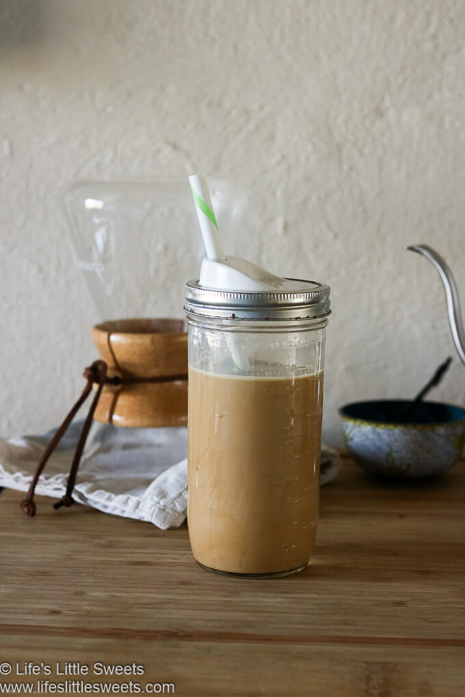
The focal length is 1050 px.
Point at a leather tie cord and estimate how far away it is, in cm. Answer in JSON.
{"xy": [67, 499], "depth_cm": 72.9}
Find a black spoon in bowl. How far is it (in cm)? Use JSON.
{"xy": [425, 390], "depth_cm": 85.1}
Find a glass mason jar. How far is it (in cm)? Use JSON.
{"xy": [254, 426], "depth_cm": 62.0}
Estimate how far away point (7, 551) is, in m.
0.67
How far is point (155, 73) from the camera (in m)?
0.88
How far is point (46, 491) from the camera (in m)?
0.74
